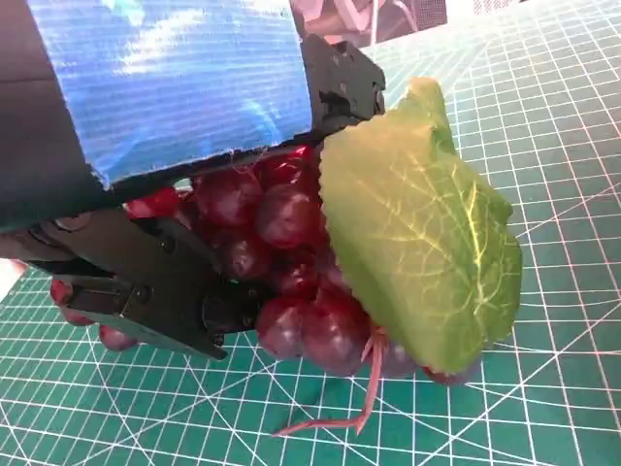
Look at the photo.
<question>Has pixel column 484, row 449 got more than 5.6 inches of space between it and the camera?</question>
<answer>No.</answer>
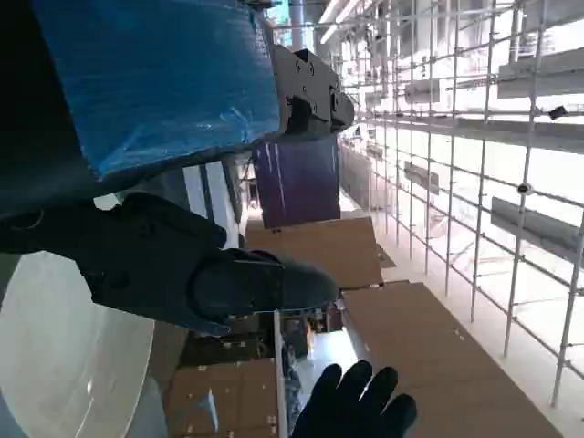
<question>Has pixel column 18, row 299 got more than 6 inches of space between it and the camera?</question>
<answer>Yes.</answer>
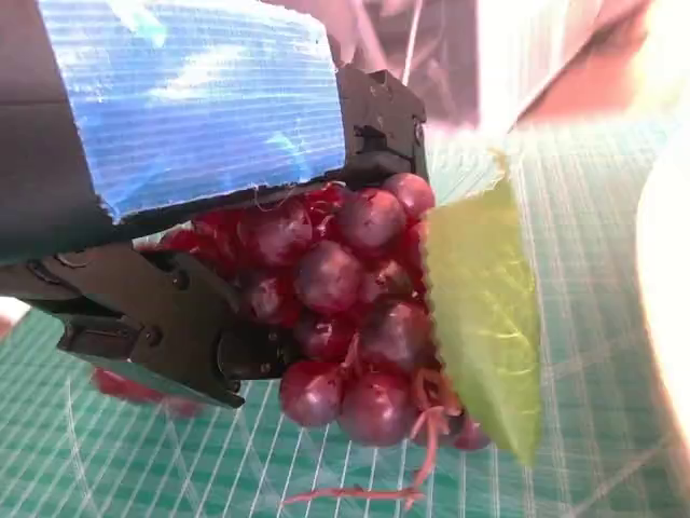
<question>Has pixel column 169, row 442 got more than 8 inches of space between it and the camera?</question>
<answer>No.</answer>
